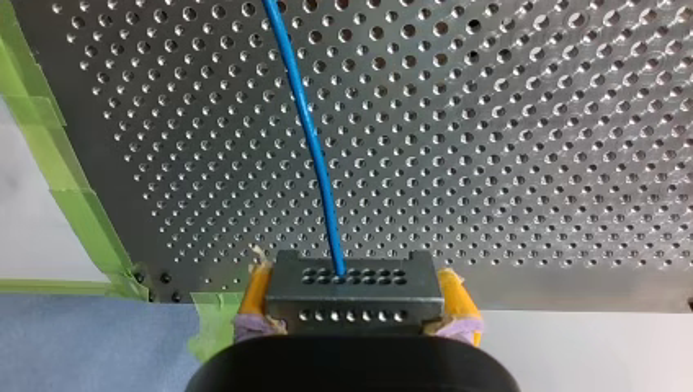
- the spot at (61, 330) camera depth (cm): 65.8
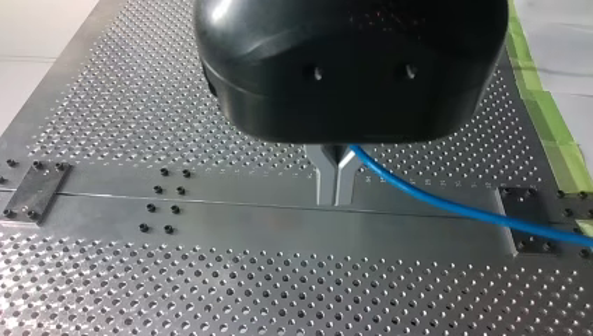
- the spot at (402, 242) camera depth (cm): 51.1
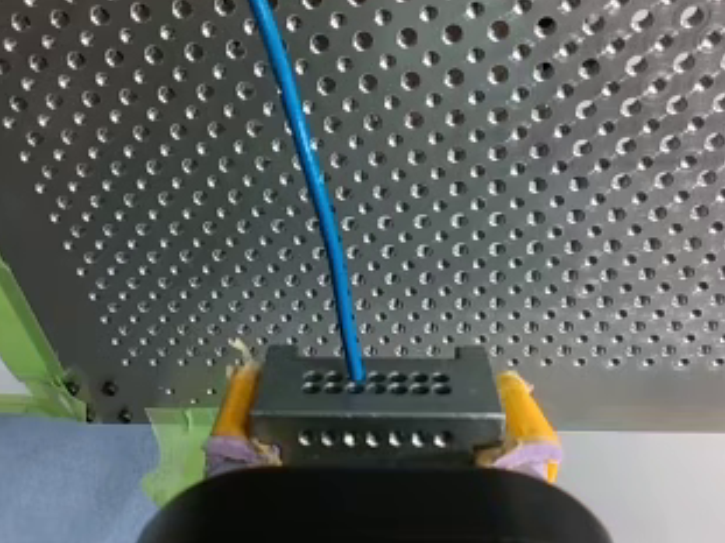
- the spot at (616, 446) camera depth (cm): 48.7
